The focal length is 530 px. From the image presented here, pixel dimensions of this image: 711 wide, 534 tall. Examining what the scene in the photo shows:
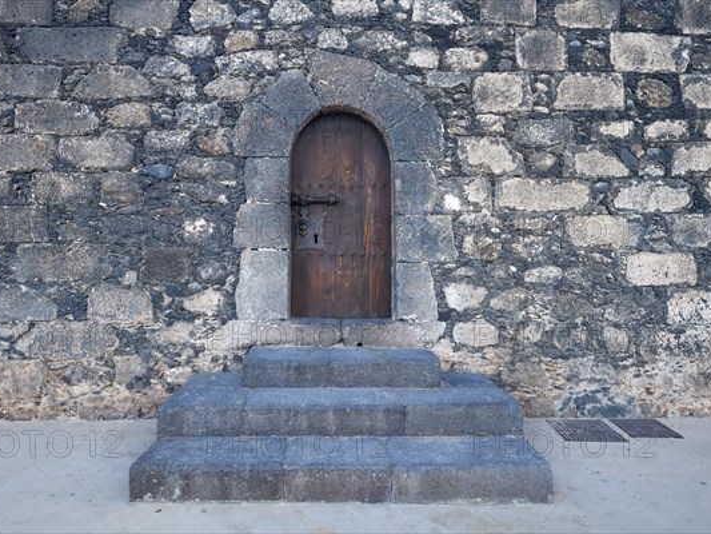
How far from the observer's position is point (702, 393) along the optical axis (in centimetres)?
393

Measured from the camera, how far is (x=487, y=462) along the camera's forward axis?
106 inches

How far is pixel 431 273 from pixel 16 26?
339 cm

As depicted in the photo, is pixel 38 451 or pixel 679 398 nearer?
pixel 38 451

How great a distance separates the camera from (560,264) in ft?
12.7

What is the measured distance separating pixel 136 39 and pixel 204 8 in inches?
20.6

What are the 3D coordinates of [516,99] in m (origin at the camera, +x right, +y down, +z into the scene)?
(1.15, -1.19, 3.84)

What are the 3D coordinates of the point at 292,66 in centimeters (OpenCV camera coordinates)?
(-44, -142, 376)

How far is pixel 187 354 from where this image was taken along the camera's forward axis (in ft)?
12.2

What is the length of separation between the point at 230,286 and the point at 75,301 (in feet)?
3.54

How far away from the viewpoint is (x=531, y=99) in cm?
385

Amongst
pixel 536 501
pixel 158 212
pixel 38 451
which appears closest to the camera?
pixel 536 501

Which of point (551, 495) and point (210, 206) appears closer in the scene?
point (551, 495)

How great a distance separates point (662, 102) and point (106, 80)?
13.0 ft

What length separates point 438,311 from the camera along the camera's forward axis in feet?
12.5

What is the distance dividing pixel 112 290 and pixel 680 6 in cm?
456

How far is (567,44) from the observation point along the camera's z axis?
3888 millimetres

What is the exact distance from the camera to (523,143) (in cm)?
385

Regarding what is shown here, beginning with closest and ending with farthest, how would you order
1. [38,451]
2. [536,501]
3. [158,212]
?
[536,501] → [38,451] → [158,212]

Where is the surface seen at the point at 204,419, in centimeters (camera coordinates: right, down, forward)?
(-85, 86, 298)

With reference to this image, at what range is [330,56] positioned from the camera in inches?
148

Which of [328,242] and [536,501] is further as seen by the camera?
[328,242]

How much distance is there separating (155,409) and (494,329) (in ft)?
8.07
